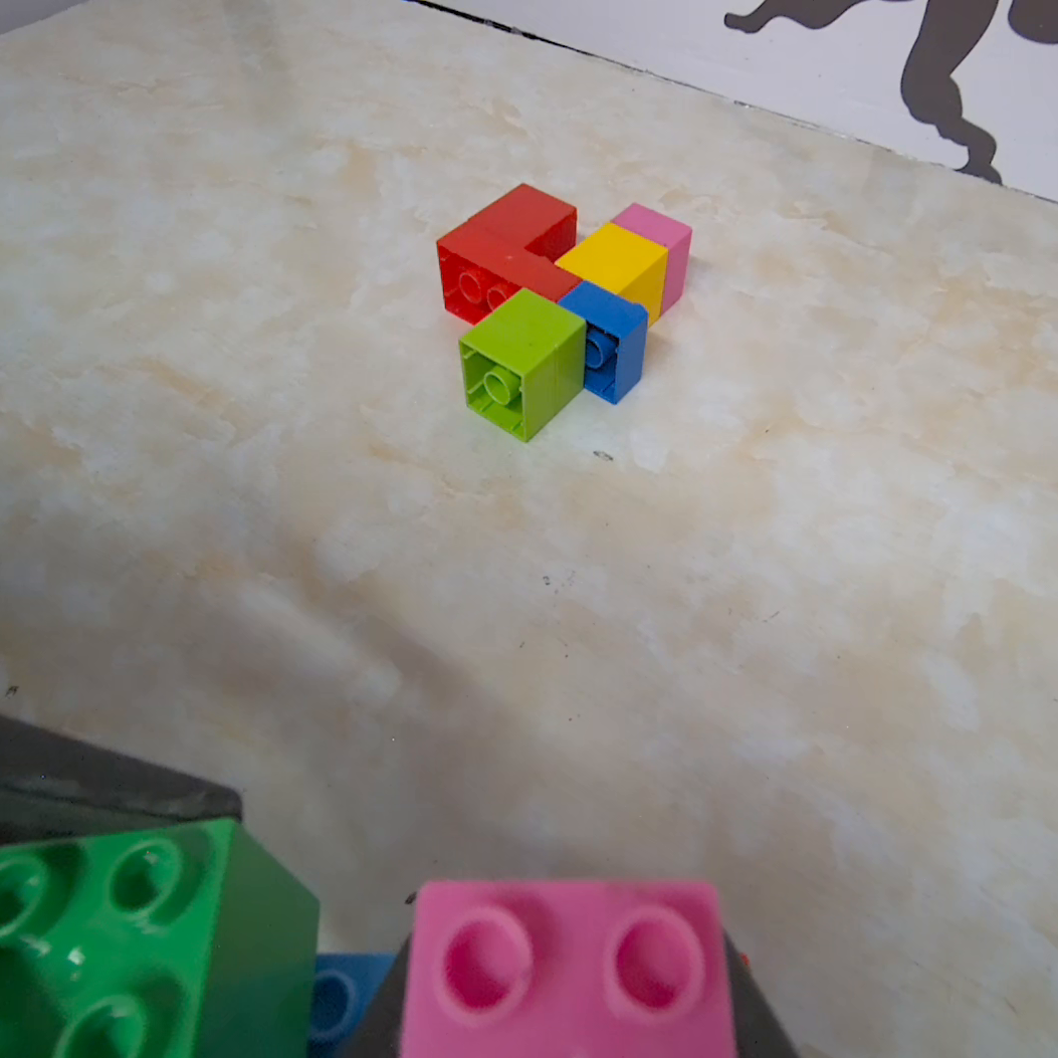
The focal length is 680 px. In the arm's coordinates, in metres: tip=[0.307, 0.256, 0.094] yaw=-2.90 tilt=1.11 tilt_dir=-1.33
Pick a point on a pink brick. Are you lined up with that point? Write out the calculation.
Pink brick: at (569, 1034)
Spot straight below the gripper: (572, 965)
Offset right in the picture ~ 0.000 m
Offset up in the picture ~ -0.010 m
Picture right, in the arm's axes = (cos(yaw), sin(yaw)) = (cos(-2.90), sin(-2.90)) = (-0.971, -0.239)
Picture up, in the arm's axes = (-sin(yaw), cos(yaw)) = (0.239, -0.971)
Move = offset right * picture right + offset up * picture up = 0.000 * (-0.971, -0.239) + (-0.010) * (0.239, -0.971) = (-0.002, 0.010) m
New position = tip + move = (0.307, 0.256) + (-0.002, 0.010) = (0.305, 0.266) m
Length of the move = sqrt((-0.002)**2 + 0.010**2) = 0.010 m
Lined up (within 0.02 m)? 0.010 < 0.02, so yes
